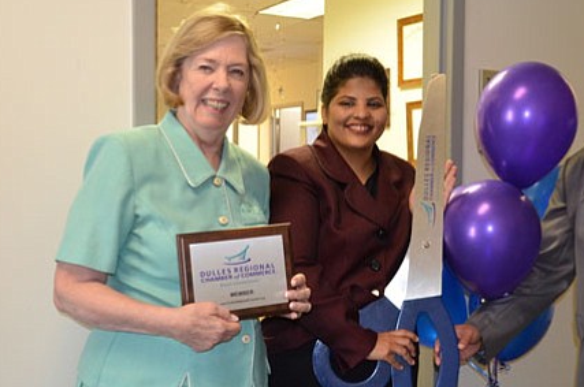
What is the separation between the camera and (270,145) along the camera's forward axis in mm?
10193

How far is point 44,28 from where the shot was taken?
71.1 inches

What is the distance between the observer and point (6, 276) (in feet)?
5.86

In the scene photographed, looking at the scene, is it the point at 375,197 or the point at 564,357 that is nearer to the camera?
the point at 375,197

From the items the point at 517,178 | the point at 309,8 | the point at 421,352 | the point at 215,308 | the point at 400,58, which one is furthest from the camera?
the point at 309,8

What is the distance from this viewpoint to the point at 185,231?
4.64 ft

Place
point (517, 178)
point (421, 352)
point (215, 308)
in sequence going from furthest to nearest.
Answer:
point (421, 352), point (517, 178), point (215, 308)

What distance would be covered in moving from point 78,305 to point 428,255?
0.69 meters

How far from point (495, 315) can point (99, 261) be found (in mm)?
980

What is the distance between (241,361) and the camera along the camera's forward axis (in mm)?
1468

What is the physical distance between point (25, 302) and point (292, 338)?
0.66 meters

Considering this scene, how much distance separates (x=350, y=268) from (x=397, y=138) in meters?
2.43

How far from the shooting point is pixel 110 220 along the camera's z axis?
1.34 meters

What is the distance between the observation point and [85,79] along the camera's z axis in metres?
1.86

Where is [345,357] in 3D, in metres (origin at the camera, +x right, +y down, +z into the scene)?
(0.12, 0.37, 1.61)

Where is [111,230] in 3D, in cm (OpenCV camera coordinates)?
(-33, 7, 134)

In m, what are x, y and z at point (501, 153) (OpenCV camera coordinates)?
(0.49, -0.09, 1.67)

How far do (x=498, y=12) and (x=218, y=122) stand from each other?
1489mm

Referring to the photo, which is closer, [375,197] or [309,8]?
[375,197]

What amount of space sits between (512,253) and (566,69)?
4.72ft

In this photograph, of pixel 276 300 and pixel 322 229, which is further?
pixel 322 229

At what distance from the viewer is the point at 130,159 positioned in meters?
1.38

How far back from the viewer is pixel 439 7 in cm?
246
